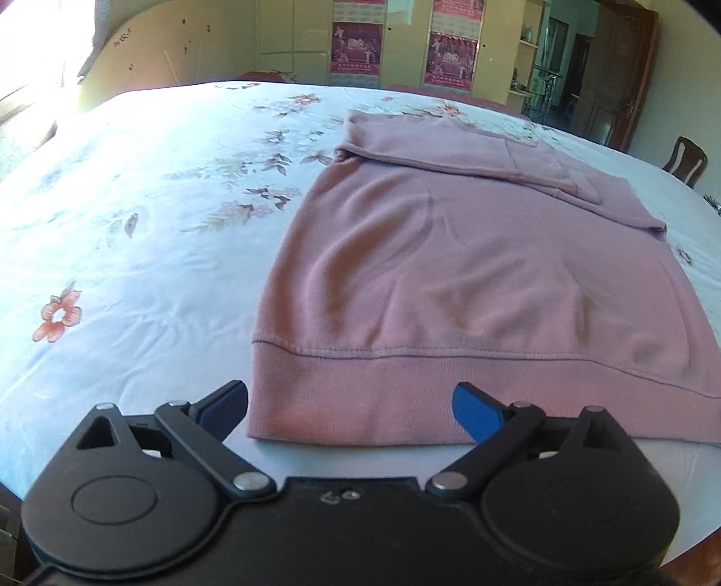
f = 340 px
distance from camera to the spot at pixel x=168, y=275?
1. 235 mm
2. 481 mm
1

Which is closest to the camera between the spot at pixel x=513, y=125 and the spot at pixel x=262, y=311?
1. the spot at pixel x=262, y=311
2. the spot at pixel x=513, y=125
1

What is the distance between the camera and the spot at pixel x=116, y=92?
1. 1624 mm
2. 812 mm
2

Please tell me whether the spot at pixel x=438, y=85 or the spot at pixel x=412, y=402 is farther from the camera.
1. the spot at pixel x=412, y=402
2. the spot at pixel x=438, y=85
2

What's the z-distance of the spot at pixel x=478, y=355 from the camera?
1. 335 mm
2. 197 mm
2

